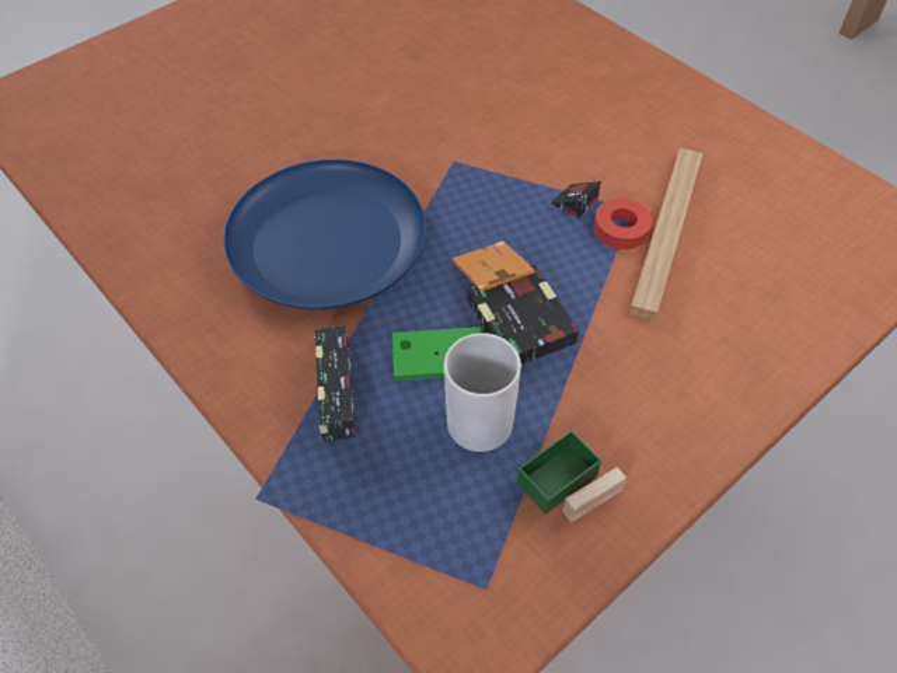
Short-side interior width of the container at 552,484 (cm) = 3.9 centimeters
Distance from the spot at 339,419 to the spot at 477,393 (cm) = 14.4 centimeters
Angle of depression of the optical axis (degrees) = 54°
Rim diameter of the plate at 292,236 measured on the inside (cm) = 22.9 centimeters
